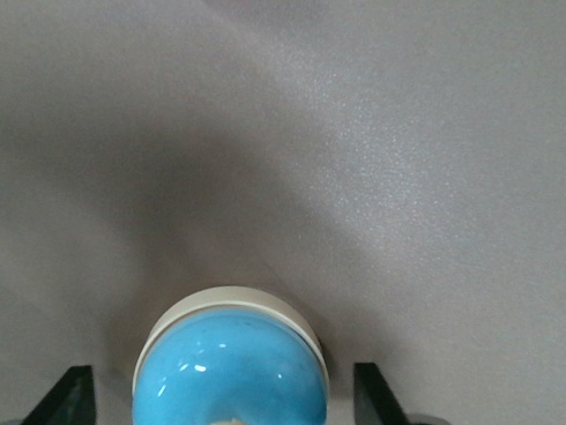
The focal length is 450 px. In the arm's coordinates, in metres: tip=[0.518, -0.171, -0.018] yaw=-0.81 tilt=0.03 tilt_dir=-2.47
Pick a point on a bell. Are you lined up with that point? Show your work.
Bell: pixel (231, 393)
Where the gripper would land: (223, 372)
Offset right in the picture ≈ 0.005 m
Offset up in the picture ≈ 0.020 m (measured parallel to the ground, though from here the point appears below the landing spot)
Picture right, in the arm's axes = (cos(yaw), sin(yaw)) = (cos(-0.81), sin(-0.81)) = (0.689, -0.724)
Picture up, in the arm's axes = (-sin(yaw), cos(yaw)) = (0.724, 0.689)
Move = offset right · picture right + offset up · picture up = 0.005 · (0.689, -0.724) + 0.020 · (0.724, 0.689) = (0.018, 0.010) m
New position = tip + move = (0.518, -0.171) + (0.018, 0.010) = (0.536, -0.161) m
Distance to move = √(0.018² + 0.010²) = 0.021 m
Lined up (within 0.02 m)? 0.021 ≥ 0.02, so no
